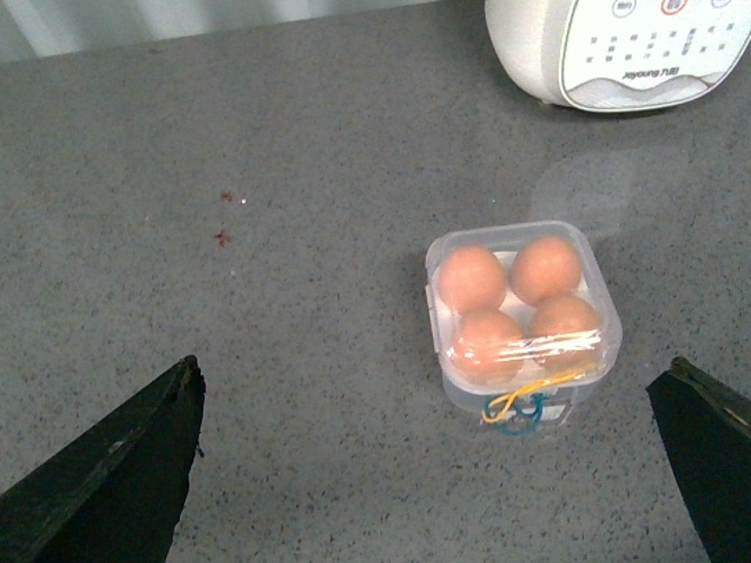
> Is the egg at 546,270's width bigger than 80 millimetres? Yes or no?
no
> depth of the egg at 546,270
The camera is 12.9 inches from the egg at 546,270.
